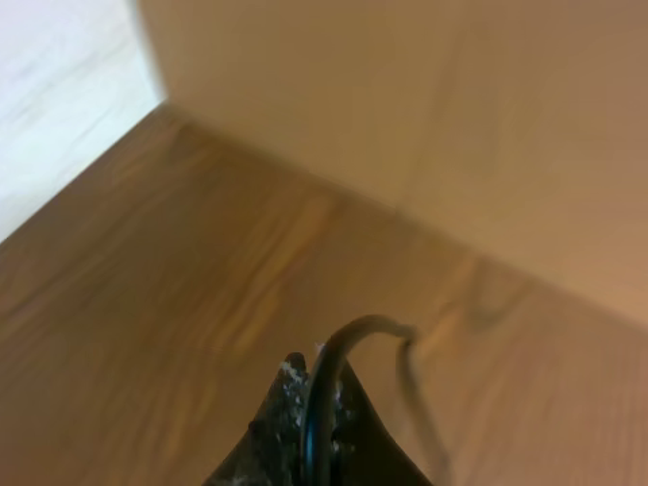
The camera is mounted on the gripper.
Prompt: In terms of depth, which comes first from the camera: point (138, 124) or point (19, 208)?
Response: point (19, 208)

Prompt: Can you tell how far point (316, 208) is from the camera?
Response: 595 millimeters

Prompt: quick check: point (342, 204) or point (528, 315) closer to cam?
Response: point (528, 315)

